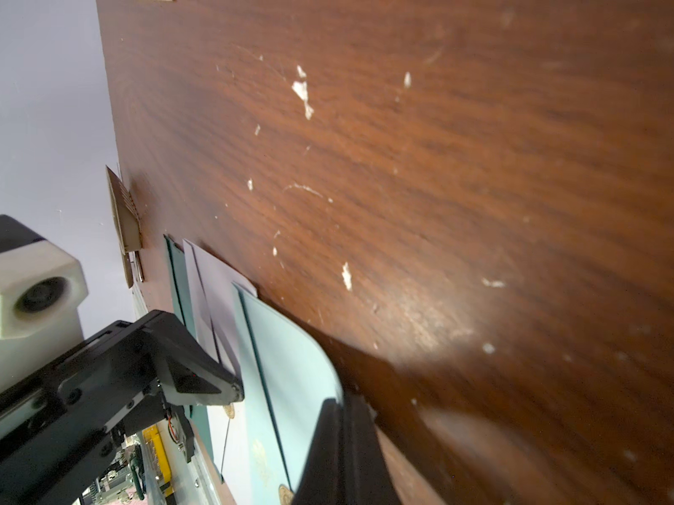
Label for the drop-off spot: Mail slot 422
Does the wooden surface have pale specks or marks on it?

Yes, there are several pale marks scattered across the wood.

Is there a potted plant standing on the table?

No, there isn't.

I'm trying to figure out if pixel x=209, y=83 or the light teal envelope near x=288, y=363 is closer to the camera. Which? Answer in a sentence.

I'd say the light teal envelope near x=288, y=363.

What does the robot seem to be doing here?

Handling or sorting envelopes

Pixel x=58, y=195 or pixel x=84, y=399, which one's closer? Answer in a sentence.

Pixel x=84, y=399 is closer.

How far is pixel x=431, y=116 from where the picture was taken? A rough figure will do. Tell me briefly.

About 7 cm.

How distant is the light teal envelope near x=288, y=363 from pixel x=460, y=67? A rough figure will do. Answer in a sentence.

That's roughly 12 cm.

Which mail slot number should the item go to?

It should go to mail slot 422.

